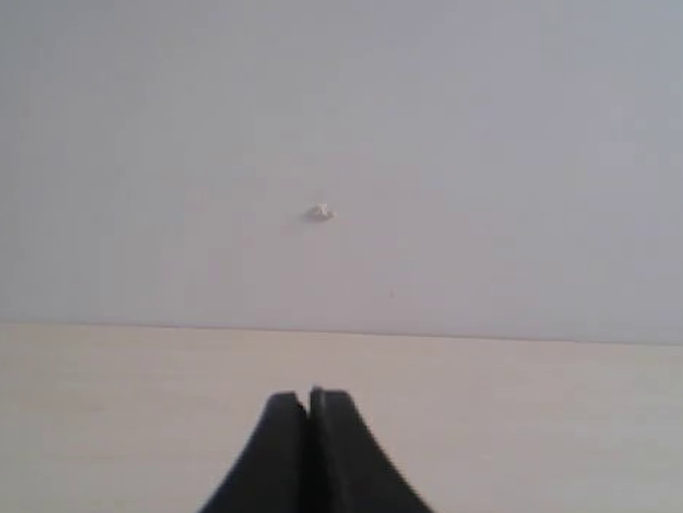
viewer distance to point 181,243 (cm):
66.0
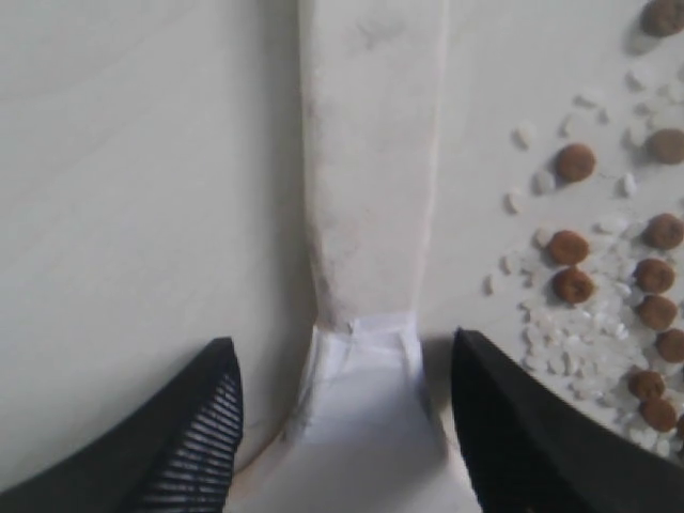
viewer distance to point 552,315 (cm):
12.1
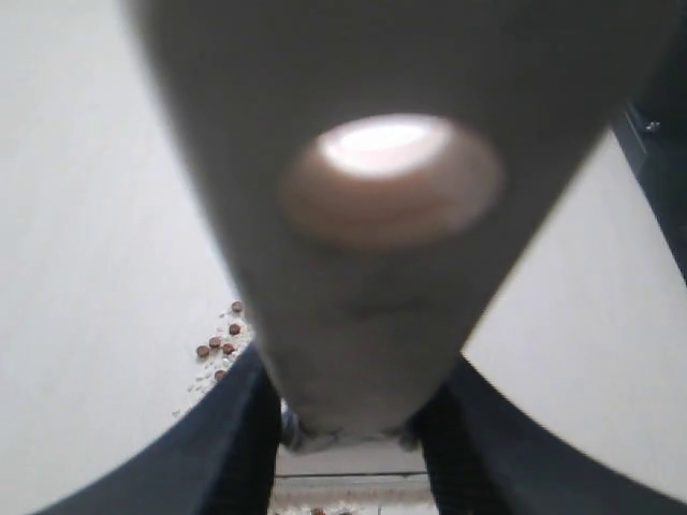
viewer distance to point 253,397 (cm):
9.0
